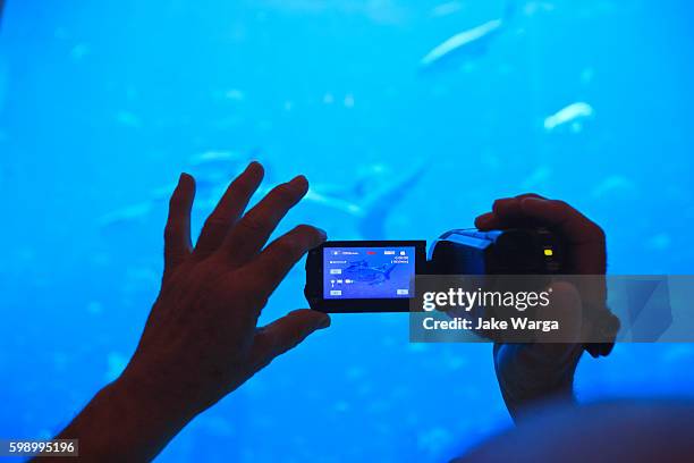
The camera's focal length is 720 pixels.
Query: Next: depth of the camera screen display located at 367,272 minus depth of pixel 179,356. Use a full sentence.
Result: Behind pixel 179,356, at a greater camera distance, sits the camera screen display located at 367,272, by 16.8 centimetres.
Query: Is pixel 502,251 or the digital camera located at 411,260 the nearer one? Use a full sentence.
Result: Between the digital camera located at 411,260 and pixel 502,251, the nearer to the camera turns out to be pixel 502,251.
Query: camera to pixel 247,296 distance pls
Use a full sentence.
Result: Seen from the camera, pixel 247,296 lies at a depth of 34.6 centimetres.
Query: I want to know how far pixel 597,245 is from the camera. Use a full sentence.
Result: The camera is separated from pixel 597,245 by 42.2 centimetres.
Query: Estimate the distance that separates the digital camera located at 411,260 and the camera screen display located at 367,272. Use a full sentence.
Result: From the digital camera located at 411,260 to the camera screen display located at 367,272 it is 3.2 centimetres.
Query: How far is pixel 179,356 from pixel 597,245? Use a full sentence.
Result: Between pixel 179,356 and pixel 597,245, the distance is 24.4 centimetres.
